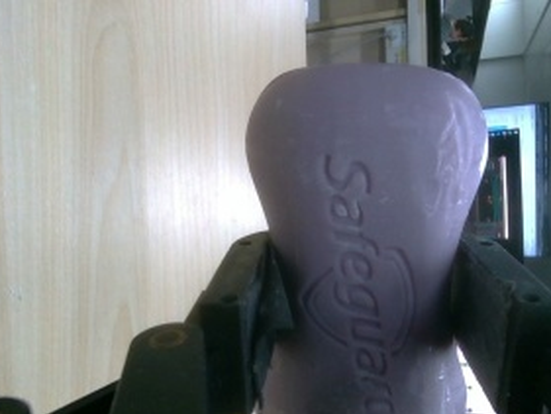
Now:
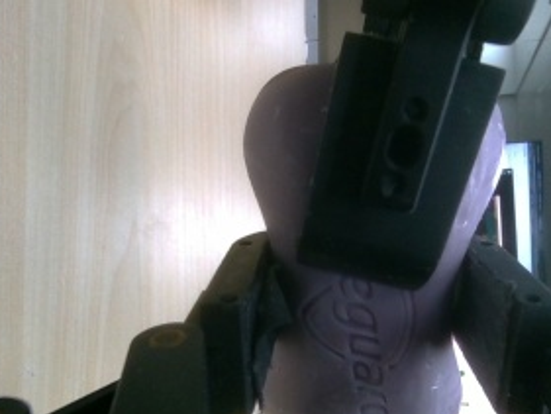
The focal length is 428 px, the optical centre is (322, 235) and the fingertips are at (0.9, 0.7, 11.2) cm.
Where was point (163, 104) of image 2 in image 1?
[151, 28]
